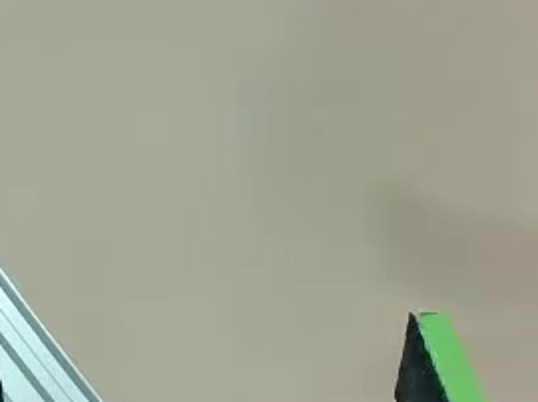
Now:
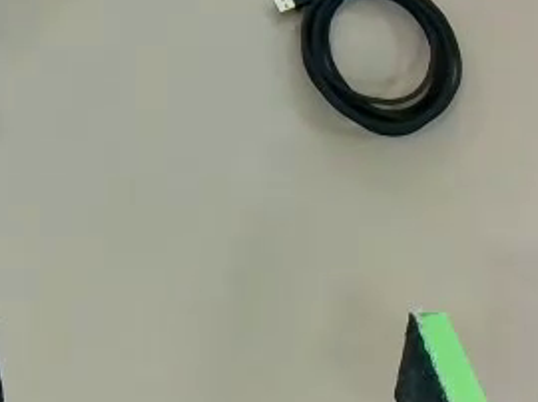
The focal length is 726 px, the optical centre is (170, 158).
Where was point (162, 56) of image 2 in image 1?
out of view
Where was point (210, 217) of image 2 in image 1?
[401, 75]
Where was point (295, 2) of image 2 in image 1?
out of view
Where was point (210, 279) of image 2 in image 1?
[403, 164]
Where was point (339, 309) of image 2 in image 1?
out of view
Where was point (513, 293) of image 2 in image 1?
out of view
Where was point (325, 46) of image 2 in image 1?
out of view
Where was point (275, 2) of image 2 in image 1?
out of view
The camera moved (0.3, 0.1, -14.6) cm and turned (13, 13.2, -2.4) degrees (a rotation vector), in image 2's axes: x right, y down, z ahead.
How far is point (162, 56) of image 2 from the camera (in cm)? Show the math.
Same point in image 1: out of view, so can't triangulate
Depth by eye ≈ 50.9 cm
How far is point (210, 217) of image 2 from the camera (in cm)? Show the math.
Same point in image 1: (401, 75)
Lens distortion: too large to triangulate
Depth by eye ≈ 49.1 cm
